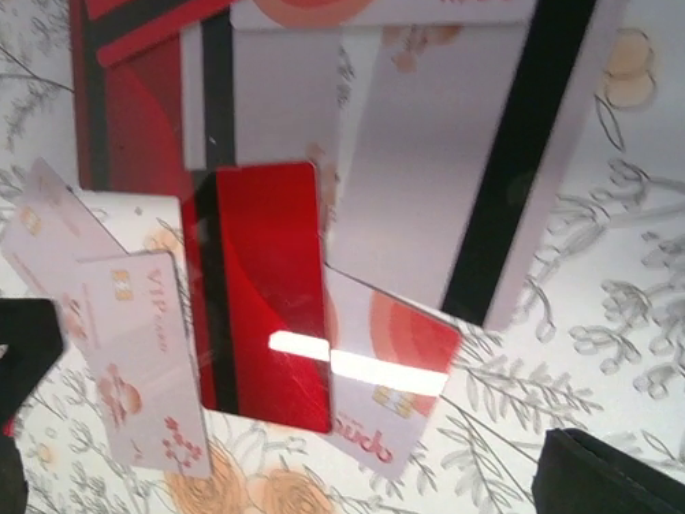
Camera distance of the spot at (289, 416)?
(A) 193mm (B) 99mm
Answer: A
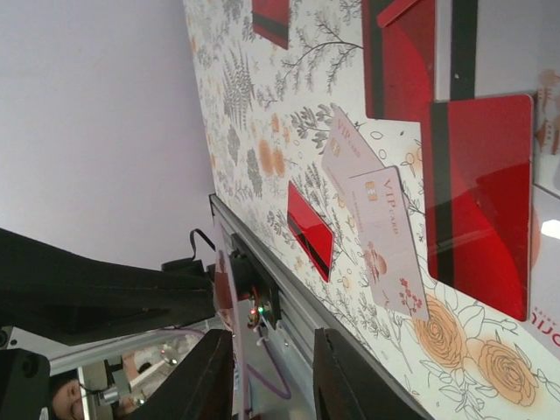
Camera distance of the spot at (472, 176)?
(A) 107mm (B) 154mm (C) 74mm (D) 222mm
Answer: B
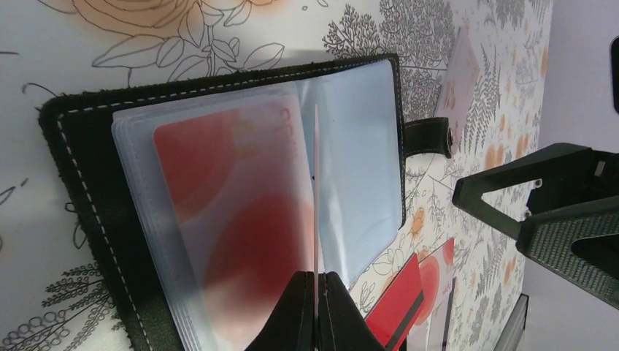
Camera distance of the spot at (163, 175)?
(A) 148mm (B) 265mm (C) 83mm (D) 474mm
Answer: C
